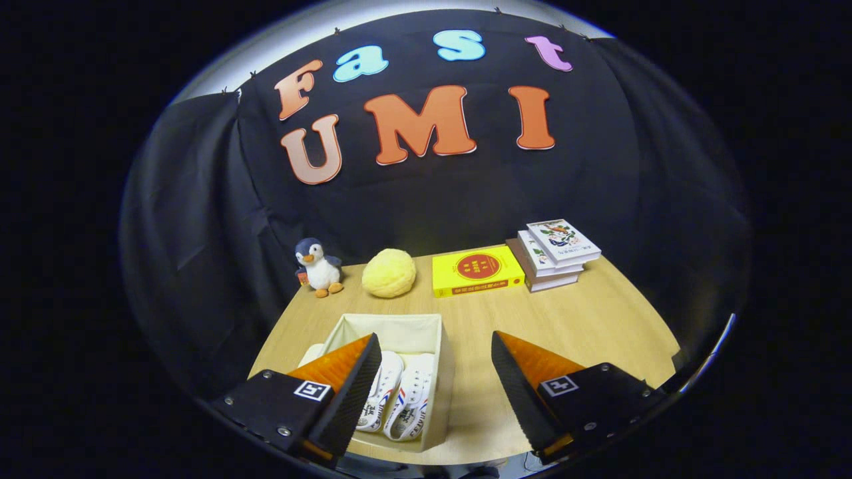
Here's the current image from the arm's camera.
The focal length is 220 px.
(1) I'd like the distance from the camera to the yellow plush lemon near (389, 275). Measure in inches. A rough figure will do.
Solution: Maybe 23 in.
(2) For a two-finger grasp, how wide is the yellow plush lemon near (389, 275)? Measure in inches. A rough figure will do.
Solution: Maybe 6 in.
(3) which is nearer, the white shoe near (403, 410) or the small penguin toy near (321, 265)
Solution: The white shoe is closer to the camera.
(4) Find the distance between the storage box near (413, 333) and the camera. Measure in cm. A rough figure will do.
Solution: It's roughly 36 cm from the lens.
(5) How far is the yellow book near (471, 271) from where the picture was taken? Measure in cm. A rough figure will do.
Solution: Its depth is about 62 cm.
